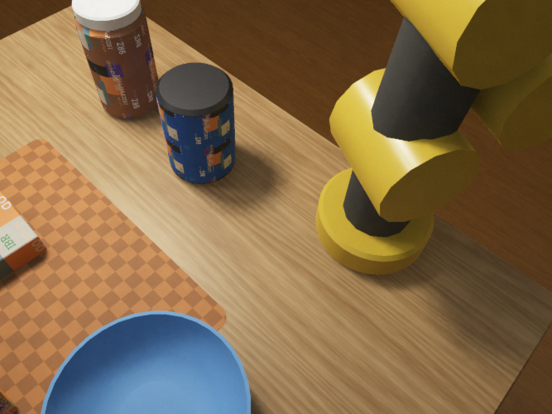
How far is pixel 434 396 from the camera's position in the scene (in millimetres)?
423

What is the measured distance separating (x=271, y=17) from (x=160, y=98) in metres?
1.44

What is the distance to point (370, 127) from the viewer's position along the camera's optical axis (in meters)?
0.39

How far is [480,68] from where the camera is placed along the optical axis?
28.8cm

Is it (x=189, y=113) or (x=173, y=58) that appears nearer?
(x=189, y=113)

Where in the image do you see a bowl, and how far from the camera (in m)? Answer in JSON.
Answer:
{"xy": [148, 394], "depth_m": 0.409}

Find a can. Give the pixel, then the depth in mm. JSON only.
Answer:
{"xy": [198, 121], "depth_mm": 459}

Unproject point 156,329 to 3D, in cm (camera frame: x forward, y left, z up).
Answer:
(41.6, 10.1, -10.4)

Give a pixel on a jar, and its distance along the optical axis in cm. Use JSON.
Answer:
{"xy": [117, 47], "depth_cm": 50.4}

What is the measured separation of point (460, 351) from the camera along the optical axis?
0.45m

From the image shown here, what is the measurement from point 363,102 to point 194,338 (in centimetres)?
23.9

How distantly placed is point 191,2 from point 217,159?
149.1 cm

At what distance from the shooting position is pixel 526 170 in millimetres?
1419

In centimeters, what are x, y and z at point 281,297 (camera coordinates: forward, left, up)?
(46.9, -0.6, -8.6)

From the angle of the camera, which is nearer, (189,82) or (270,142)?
(189,82)

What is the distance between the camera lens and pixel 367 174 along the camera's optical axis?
0.39 meters

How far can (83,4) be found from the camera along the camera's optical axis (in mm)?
490

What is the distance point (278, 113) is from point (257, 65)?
1077mm

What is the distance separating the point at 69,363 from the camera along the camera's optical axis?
1.255ft

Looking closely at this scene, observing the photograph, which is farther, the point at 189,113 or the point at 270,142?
the point at 270,142
